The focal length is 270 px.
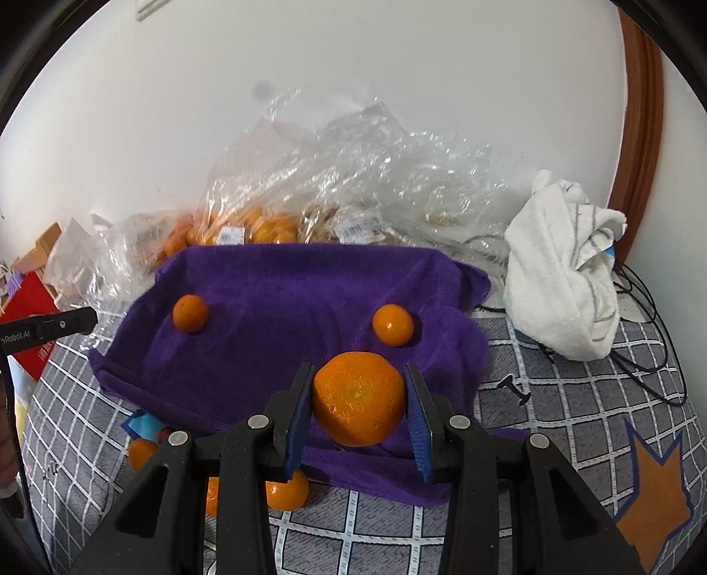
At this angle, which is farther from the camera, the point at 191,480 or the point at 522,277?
the point at 522,277

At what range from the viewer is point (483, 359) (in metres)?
0.186

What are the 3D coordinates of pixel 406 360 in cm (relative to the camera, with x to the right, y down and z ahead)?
(3.8, 4.8, 21.4)

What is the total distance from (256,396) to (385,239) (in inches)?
8.07

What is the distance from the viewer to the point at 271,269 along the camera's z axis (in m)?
0.298

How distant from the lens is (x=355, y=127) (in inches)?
12.31

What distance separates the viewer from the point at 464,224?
32.1 centimetres

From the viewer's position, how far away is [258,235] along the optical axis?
334mm

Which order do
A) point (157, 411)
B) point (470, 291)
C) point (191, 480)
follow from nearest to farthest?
1. point (191, 480)
2. point (157, 411)
3. point (470, 291)

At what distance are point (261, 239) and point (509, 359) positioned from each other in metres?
0.311

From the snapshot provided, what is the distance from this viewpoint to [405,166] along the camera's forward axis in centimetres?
29.9

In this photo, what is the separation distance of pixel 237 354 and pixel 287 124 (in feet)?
0.991

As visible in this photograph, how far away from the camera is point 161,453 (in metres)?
0.055

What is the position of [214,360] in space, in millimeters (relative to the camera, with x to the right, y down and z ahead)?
(-134, 55, 224)

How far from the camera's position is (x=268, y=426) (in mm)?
75

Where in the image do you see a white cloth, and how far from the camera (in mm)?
(566, 283), 175 mm

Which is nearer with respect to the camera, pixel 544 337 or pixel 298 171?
pixel 544 337

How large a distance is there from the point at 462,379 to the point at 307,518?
5.52 inches
